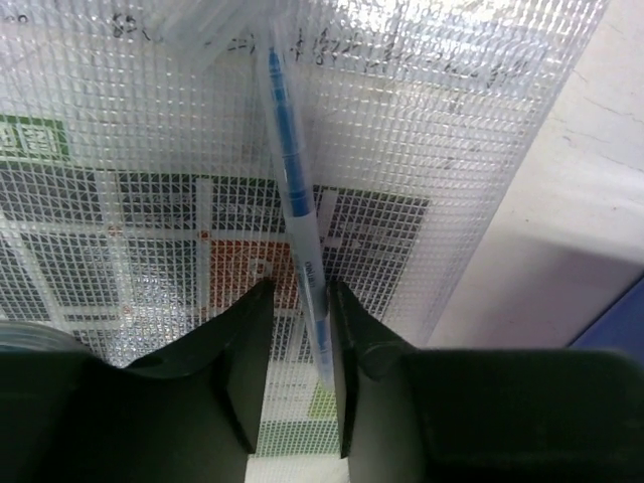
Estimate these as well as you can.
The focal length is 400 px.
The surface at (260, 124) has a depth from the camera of 0.11 m.
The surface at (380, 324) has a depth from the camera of 0.10 m.
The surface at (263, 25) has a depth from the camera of 0.09 m.
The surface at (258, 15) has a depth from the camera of 0.09 m.
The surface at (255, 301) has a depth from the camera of 0.12 m.
